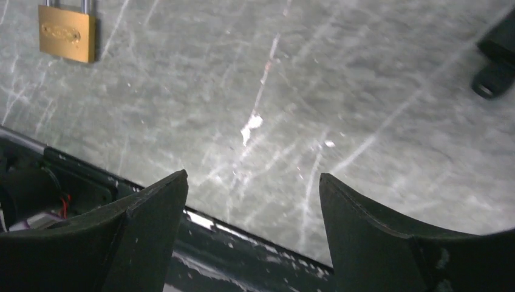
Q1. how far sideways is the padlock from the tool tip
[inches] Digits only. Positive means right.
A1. -8.2

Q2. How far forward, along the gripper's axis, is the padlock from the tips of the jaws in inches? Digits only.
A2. 7.8

